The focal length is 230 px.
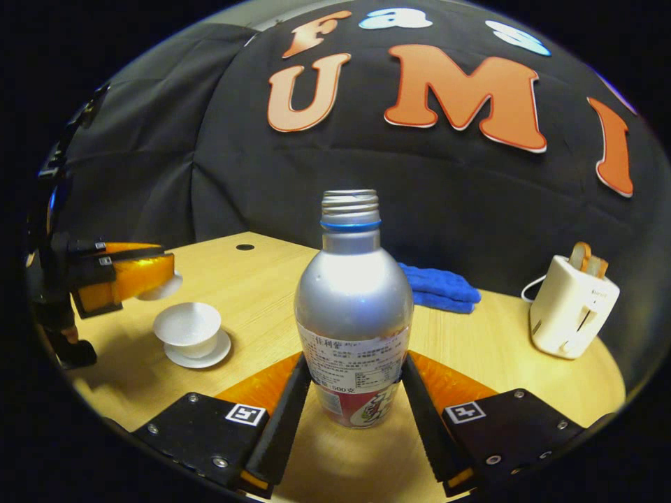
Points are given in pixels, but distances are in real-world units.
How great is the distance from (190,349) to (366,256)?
203mm

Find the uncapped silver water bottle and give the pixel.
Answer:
[354, 300]

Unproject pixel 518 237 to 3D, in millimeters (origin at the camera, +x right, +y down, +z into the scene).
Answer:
(364, -35, 339)

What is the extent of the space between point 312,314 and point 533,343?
0.385m

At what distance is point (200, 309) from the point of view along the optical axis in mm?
215

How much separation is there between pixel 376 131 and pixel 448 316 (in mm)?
421

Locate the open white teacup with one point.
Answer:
[186, 325]

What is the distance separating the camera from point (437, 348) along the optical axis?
248 mm

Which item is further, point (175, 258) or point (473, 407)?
point (175, 258)

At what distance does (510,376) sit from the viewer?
17.4 cm

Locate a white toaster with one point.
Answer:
(571, 307)

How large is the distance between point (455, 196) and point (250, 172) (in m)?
0.526

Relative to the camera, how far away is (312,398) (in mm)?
162

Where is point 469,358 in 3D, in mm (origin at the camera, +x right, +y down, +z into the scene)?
(171, 158, 221)

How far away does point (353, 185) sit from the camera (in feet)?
1.533

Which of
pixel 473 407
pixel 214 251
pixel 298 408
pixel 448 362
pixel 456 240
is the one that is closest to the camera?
pixel 473 407

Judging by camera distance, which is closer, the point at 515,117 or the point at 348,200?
the point at 348,200

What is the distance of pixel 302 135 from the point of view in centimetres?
47.1

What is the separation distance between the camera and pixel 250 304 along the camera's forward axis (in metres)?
0.315

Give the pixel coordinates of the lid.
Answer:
(163,286)

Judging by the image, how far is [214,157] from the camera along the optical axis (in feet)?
1.844
